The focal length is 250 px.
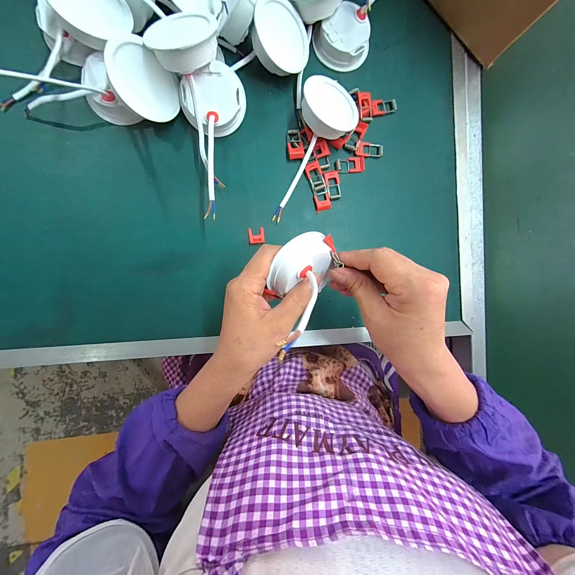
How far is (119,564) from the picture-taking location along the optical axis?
17.4cm

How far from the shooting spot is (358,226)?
0.332 m

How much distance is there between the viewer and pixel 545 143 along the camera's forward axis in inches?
15.97

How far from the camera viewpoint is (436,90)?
1.109 feet

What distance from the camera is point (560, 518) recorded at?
7.99 inches

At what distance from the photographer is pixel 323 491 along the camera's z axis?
180mm

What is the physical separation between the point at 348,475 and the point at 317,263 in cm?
16.7

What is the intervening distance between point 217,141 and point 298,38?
15.0 centimetres

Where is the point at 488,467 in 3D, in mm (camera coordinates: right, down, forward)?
(193, 173, 241)

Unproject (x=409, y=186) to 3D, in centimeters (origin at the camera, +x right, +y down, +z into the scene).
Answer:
(16.4, -13.5, 33.7)

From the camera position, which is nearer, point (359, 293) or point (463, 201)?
point (359, 293)

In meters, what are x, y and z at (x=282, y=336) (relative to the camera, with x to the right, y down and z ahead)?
(-0.004, 0.042, 0.212)

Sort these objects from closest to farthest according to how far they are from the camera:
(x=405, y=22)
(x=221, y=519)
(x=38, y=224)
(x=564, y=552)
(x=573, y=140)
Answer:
(x=221, y=519), (x=564, y=552), (x=38, y=224), (x=405, y=22), (x=573, y=140)

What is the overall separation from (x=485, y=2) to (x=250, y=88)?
29.7 cm

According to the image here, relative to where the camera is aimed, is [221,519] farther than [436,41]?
No

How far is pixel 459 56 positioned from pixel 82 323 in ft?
1.954

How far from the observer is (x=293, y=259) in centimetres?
21.6

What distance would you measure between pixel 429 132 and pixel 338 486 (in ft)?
1.354

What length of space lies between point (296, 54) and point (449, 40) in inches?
8.78

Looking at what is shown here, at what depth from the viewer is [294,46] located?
11.52 inches

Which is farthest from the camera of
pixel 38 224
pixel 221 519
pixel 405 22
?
pixel 405 22

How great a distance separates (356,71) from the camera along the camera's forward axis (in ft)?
1.069

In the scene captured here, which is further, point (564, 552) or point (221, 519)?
point (564, 552)
